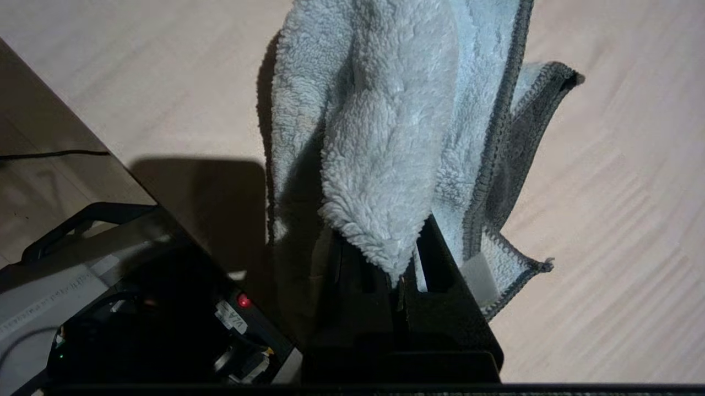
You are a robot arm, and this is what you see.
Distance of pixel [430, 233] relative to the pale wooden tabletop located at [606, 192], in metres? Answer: About 0.161m.
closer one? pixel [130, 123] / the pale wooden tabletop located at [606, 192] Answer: Pixel [130, 123] is closer.
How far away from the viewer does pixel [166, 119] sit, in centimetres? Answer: Approximately 14.5cm.
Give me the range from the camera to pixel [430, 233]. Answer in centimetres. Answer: Roughly 9.8cm from the viewpoint.
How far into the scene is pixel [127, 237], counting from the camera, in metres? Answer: That's 0.676m.
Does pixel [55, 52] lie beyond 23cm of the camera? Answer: no
